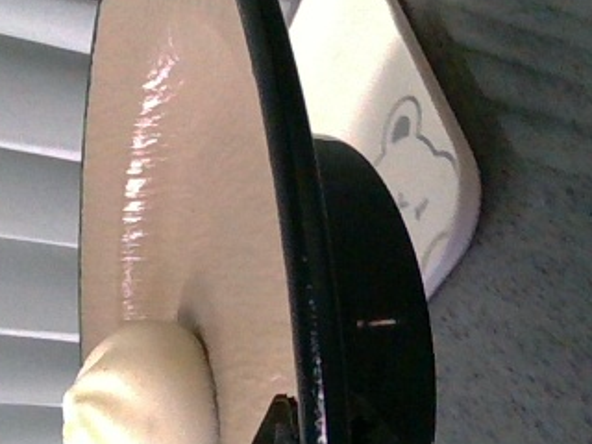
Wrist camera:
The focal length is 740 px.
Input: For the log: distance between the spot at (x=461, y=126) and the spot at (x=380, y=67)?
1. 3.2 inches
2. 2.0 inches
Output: 1.
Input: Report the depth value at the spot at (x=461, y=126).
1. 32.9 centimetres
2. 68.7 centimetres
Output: 1.
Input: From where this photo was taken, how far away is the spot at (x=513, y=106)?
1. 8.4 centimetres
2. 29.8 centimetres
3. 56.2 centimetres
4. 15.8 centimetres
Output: 2.
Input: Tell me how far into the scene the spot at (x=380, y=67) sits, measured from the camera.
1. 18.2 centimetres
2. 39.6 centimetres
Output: 2.
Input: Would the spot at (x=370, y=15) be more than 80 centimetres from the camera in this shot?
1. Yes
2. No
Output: 2.
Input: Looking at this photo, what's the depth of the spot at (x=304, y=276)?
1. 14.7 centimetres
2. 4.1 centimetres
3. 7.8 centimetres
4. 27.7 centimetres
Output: 3.
